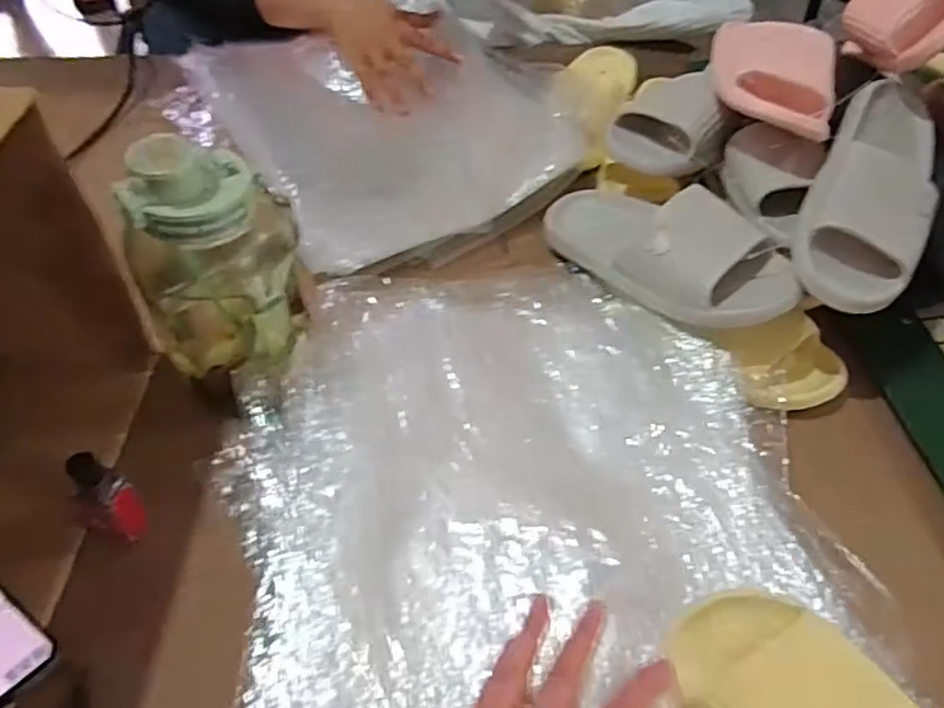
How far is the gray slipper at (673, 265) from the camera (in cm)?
65.8
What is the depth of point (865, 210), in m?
0.604
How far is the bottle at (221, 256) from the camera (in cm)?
51.6
